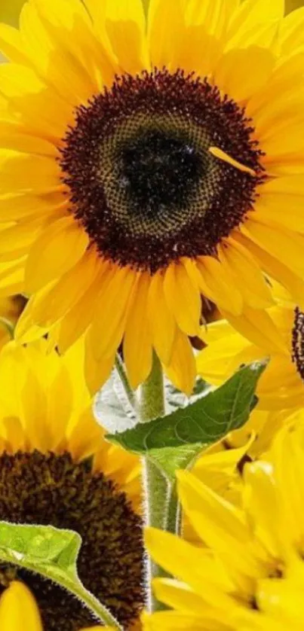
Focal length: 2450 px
- the dark brown flower center seen at [159, 169] width, estimated: 4 inches
- est. length of the small yellow petal fragment seen at [231, 160]: 1 inch
- true length of the yellow petal seen at [139, 336]: 2 inches
- the sunflower stem seen at [155, 478] distance from lens: 47 inches
